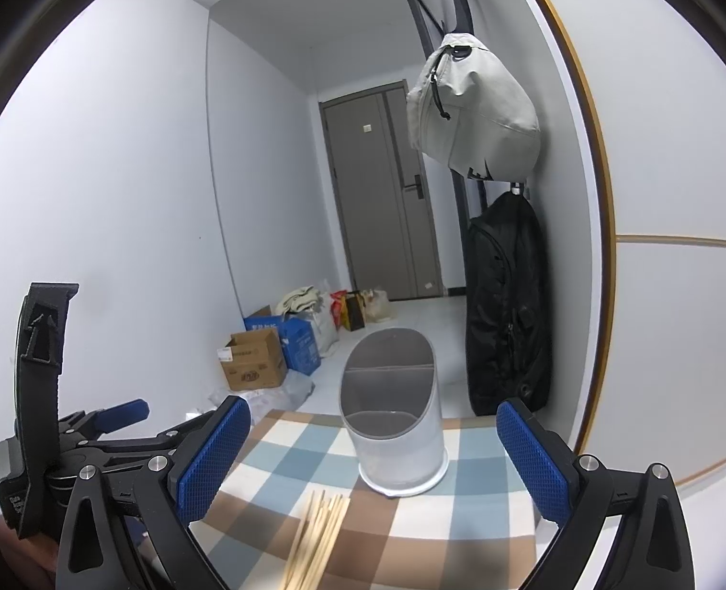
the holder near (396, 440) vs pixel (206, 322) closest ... the holder near (396, 440)
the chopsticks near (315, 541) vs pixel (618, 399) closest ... the chopsticks near (315, 541)
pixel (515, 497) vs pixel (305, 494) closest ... pixel (515, 497)
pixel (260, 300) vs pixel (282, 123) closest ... pixel (260, 300)
